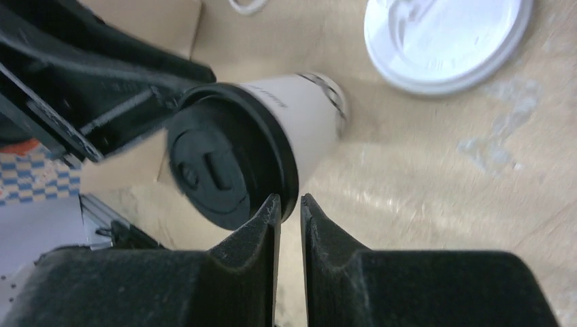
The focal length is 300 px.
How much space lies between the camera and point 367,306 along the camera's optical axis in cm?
3.3

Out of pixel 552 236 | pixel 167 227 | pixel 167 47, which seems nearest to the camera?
pixel 552 236

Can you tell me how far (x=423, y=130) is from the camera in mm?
208

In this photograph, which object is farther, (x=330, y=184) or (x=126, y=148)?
(x=330, y=184)

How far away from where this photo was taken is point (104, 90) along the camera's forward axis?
0.174 metres

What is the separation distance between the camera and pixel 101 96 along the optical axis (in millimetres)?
176

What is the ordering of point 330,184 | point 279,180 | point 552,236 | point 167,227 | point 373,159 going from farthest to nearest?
point 167,227 → point 330,184 → point 373,159 → point 552,236 → point 279,180

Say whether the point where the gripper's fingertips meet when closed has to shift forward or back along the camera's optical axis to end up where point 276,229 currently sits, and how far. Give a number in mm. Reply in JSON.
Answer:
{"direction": "back", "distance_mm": 37}

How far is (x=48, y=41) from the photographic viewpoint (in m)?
0.152

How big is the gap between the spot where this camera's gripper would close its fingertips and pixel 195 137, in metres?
0.058

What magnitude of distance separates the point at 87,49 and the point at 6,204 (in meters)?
0.269

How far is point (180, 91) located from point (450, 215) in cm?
20.0

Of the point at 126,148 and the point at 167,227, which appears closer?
the point at 126,148

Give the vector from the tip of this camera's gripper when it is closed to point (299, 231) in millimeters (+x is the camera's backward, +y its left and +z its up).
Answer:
(-151, -7, -49)

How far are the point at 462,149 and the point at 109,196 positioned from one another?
25.72 inches

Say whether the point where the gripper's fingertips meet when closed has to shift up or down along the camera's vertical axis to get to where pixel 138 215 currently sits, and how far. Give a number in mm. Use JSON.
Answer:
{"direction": "down", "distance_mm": 71}

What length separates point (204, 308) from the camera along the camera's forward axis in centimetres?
3.7

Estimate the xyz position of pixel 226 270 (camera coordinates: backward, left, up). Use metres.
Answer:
(-0.042, 0.010, -0.015)

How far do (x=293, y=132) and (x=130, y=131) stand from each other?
11.4cm

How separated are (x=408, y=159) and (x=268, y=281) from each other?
0.554 ft

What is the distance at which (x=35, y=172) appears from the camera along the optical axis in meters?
0.334

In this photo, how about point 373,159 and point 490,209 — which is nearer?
point 490,209

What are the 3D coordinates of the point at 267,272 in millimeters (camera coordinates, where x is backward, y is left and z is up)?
(-80, 7, -28)

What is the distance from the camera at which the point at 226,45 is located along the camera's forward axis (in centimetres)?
31.0

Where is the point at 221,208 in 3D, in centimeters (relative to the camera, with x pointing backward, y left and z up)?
(-15.9, 3.9, -2.1)

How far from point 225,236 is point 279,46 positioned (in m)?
0.241

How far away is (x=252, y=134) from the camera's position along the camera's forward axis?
143 mm
